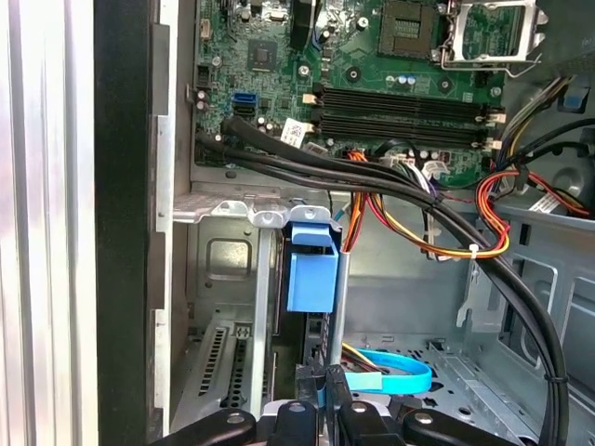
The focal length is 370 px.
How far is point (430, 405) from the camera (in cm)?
25.5
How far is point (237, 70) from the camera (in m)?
0.28
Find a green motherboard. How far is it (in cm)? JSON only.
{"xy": [366, 48], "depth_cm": 28.1}
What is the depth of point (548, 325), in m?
0.21
